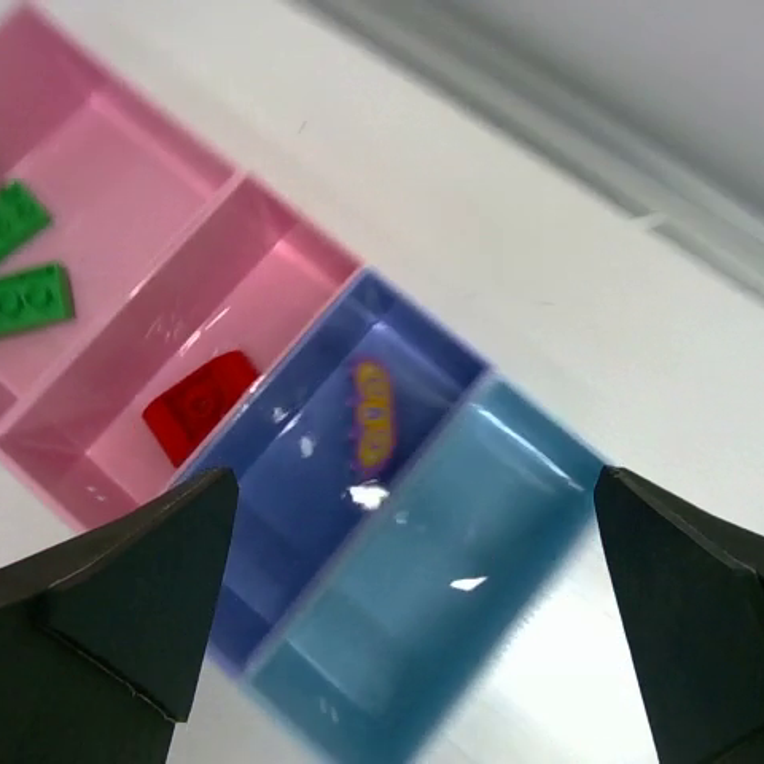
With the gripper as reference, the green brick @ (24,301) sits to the left.
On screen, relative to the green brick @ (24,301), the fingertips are lower.
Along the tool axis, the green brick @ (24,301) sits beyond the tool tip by 17.8 centimetres.
